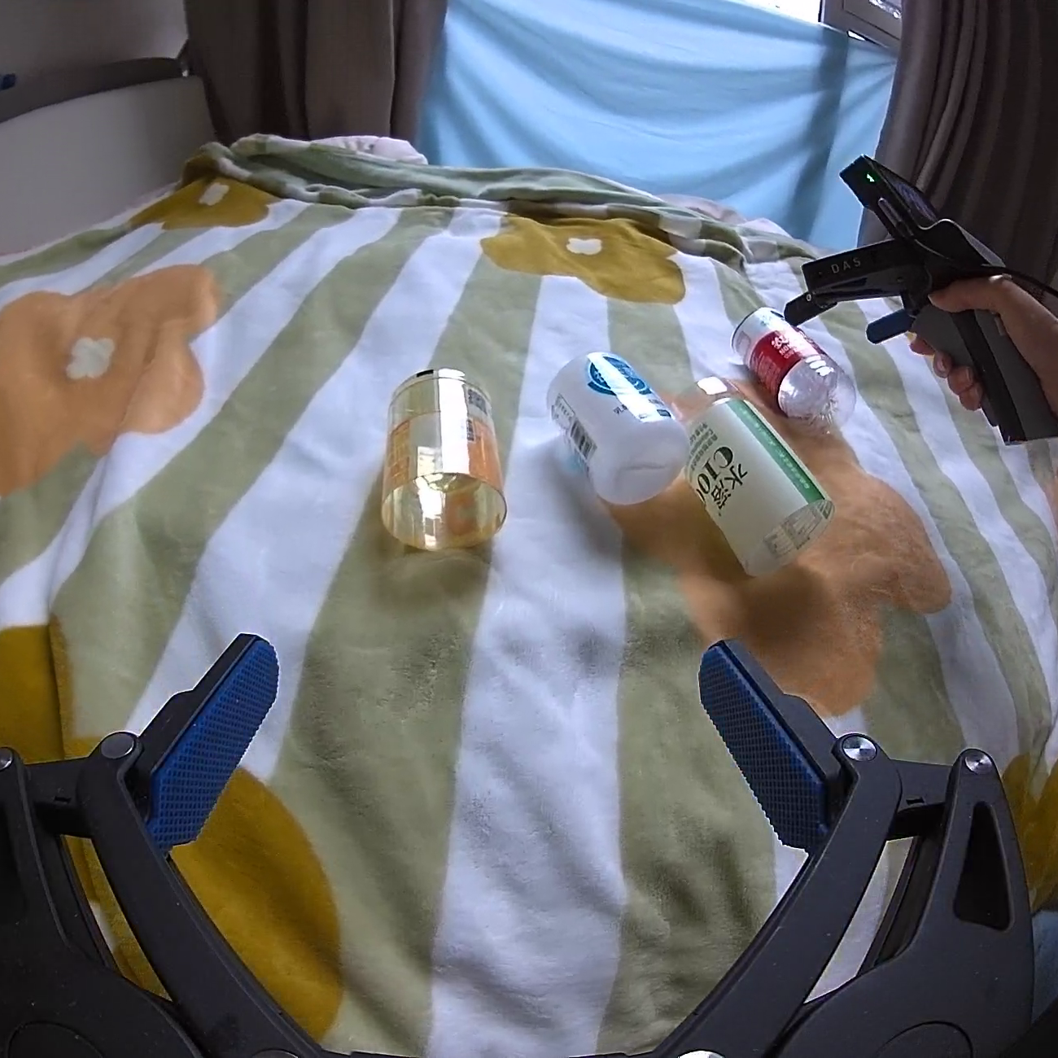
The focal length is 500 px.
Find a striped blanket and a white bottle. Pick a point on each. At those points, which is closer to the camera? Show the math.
Striped blanket: at (488, 828), depth ~ 15.4 cm
White bottle: at (619, 427), depth ~ 24.9 cm
Compare the depths: 15.4 < 24.9
Closer to the camera: striped blanket
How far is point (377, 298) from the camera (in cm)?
42.3
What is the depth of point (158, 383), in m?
0.295
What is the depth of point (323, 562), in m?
0.230
